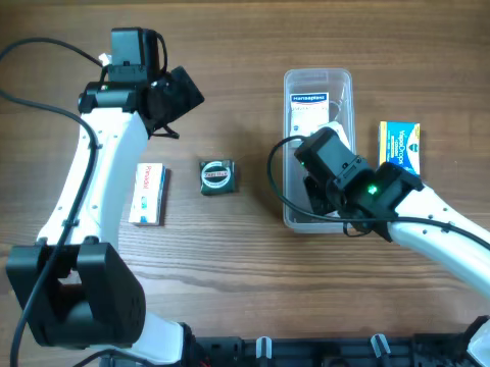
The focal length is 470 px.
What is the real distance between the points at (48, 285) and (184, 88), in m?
0.391
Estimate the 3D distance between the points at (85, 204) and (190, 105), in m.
0.319
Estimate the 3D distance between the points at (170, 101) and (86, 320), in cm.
38.1
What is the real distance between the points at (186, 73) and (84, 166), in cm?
31.8
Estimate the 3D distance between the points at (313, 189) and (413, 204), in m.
0.219
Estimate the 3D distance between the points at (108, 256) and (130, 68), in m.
0.287
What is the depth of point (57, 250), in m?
0.432
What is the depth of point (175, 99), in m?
0.732
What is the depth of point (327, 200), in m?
0.704
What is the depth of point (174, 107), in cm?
73.3
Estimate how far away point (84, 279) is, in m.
0.419
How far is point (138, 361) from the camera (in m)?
0.642
